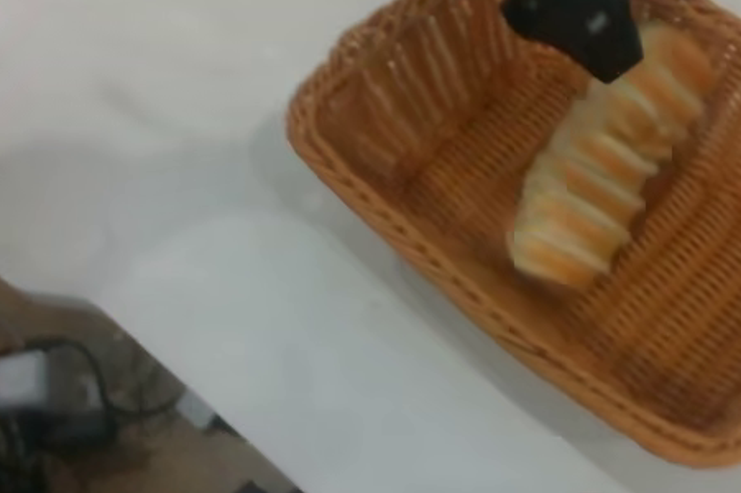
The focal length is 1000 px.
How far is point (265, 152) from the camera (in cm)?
60.4
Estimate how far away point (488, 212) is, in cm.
55.7
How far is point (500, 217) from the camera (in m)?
0.555
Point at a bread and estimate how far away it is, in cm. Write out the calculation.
Location: (623, 129)
Edge pixels: (537, 279), (678, 32)
Size in the image = sqrt((678 - 537)^2 + (279 - 32)^2) = 284 px
Actual size: about 14.6 cm
Depth = focal length * actual size / size in the image = 1000 * 14.6 / 284 = 51.4 cm
